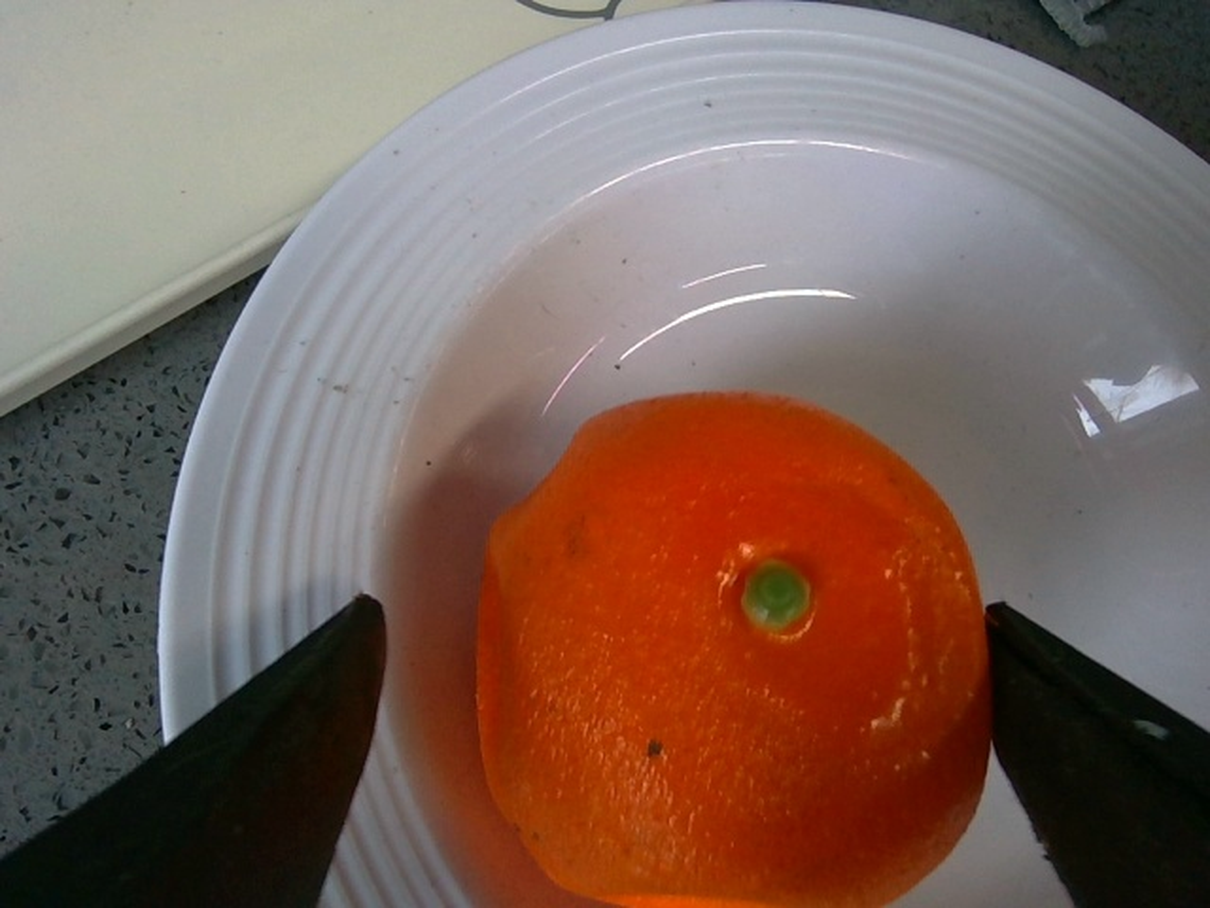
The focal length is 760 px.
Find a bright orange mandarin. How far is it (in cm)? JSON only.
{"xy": [738, 719], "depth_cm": 8.4}
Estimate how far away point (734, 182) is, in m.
0.15
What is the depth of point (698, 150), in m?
0.15
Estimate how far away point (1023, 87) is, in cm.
15.1
